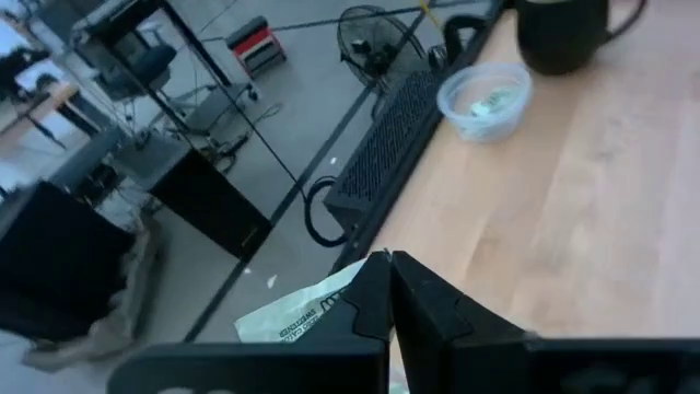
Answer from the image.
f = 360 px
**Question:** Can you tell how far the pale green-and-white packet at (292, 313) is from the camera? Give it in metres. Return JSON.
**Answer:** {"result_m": 0.11}

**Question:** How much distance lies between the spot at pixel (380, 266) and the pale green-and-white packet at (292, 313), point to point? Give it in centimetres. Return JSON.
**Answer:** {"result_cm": 4}

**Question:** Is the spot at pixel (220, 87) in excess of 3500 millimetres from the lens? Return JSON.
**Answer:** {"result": false}

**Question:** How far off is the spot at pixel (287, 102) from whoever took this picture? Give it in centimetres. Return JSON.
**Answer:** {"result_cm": 252}

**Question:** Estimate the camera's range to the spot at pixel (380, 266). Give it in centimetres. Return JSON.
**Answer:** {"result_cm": 9}

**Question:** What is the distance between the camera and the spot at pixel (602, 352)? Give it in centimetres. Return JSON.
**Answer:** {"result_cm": 3}

